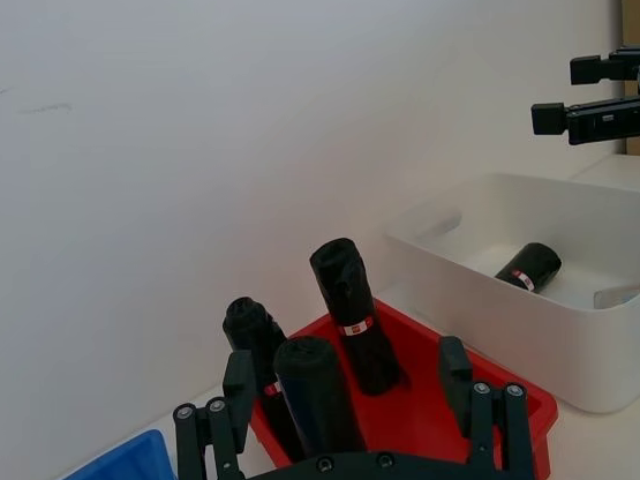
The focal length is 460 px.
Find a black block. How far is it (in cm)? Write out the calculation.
Pixel: (315, 394)
Opposite edges: (289, 406), (347, 387)
Span in pixels = sqrt((347 - 289)**2 + (406 - 387)**2) = 61 px
True span ~ 3.8 cm
Depth = focal length * true span / span in pixels = 460 * 3.8 / 61 = 28.7 cm
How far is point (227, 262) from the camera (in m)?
0.52
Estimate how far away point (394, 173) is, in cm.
60.7
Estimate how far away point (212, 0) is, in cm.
46.0
